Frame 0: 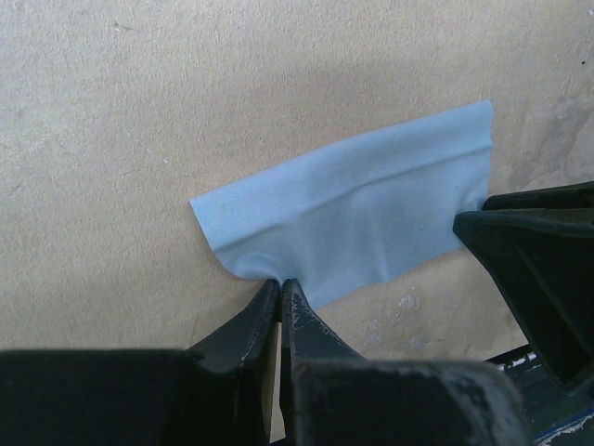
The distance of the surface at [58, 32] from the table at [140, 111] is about 32 mm.
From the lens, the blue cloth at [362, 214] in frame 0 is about 159 mm away.
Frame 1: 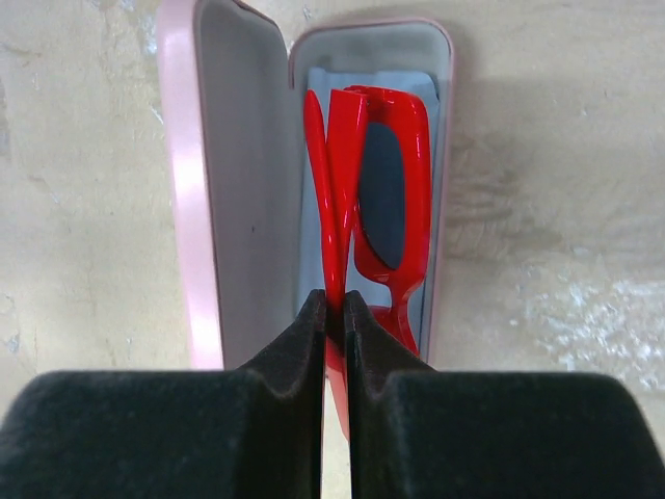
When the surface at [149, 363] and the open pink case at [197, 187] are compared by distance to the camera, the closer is the open pink case at [197, 187].
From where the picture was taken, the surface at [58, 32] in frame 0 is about 112 mm away.
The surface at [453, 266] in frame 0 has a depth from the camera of 183 mm.
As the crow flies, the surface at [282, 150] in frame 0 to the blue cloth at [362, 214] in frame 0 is 45 mm.
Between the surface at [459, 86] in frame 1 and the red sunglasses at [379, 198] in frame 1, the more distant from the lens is the surface at [459, 86] in frame 1.
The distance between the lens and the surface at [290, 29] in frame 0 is 133 mm.
